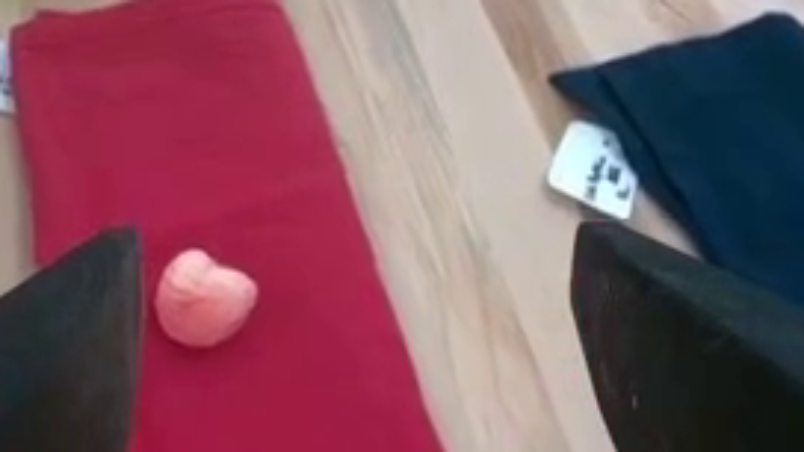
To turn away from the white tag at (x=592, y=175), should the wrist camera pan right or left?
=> left
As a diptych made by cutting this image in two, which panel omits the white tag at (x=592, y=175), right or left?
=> left
